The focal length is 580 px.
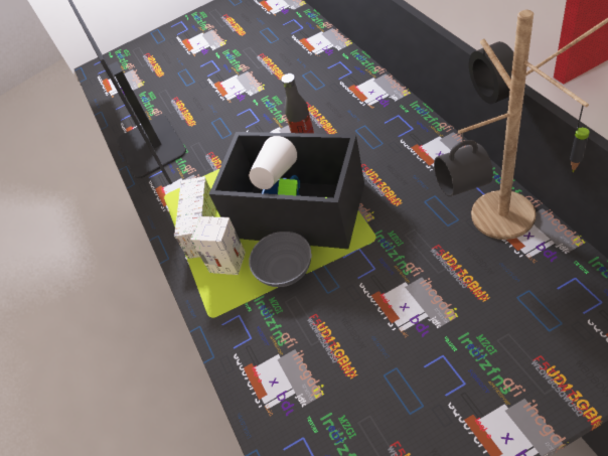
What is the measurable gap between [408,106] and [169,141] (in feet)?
2.266

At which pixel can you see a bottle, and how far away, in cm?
[296, 108], 144.2 cm

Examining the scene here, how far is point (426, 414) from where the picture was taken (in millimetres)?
1084

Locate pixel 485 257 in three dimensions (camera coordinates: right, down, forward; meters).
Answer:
(0.387, 0.062, 1.262)

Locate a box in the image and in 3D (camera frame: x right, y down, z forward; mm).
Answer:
[191,211], at (-271, -39, 1379)

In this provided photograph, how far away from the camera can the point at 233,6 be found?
2093 mm

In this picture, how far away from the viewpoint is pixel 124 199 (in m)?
2.766

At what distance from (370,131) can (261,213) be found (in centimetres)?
43.6

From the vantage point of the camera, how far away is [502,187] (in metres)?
1.230

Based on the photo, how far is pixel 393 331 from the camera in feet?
3.926

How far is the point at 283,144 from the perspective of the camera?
4.314ft

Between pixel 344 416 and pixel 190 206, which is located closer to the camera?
pixel 344 416

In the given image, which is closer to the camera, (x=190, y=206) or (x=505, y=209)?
(x=505, y=209)

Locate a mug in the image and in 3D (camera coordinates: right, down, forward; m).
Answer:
(463, 168), at (0.299, -0.112, 1.107)

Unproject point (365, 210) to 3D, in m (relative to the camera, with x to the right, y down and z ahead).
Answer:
(0.148, -0.041, 1.401)

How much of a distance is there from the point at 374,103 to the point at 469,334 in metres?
0.737

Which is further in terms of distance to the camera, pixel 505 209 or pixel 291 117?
pixel 291 117

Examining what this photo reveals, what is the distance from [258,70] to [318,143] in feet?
1.917

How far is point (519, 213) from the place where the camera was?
1.295 metres

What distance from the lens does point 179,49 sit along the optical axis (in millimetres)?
1993
